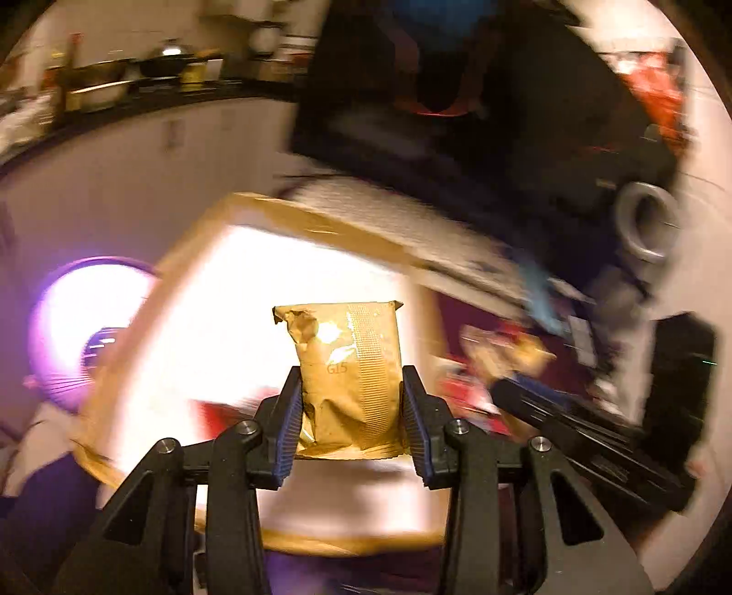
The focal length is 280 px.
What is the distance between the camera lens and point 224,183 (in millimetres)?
1365

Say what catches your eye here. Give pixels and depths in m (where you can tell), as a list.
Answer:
- round lit lamp [78,321]
- open cardboard box [284,215]: 0.325 m
- gold foil snack packet [348,371]: 0.108 m

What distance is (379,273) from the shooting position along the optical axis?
35.1 centimetres

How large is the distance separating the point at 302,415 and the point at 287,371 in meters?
0.11

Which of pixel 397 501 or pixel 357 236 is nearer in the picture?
pixel 397 501

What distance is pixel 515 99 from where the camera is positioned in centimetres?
29.2

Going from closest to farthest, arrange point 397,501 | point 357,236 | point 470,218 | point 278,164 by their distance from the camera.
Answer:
point 397,501 → point 357,236 → point 470,218 → point 278,164

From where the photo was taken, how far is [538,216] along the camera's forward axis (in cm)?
42.8

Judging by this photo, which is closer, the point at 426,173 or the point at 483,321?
the point at 483,321

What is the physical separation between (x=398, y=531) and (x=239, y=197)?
36.0 centimetres

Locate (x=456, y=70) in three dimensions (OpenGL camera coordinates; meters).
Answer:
(0.149, 0.331, -0.285)

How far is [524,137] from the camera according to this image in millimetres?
333

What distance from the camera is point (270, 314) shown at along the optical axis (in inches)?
9.69

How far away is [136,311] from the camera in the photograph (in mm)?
158

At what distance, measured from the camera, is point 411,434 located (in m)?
0.09

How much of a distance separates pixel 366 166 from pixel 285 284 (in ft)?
0.90

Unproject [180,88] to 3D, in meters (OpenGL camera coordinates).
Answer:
(-0.786, 0.971, -0.829)

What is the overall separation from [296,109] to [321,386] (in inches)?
17.50
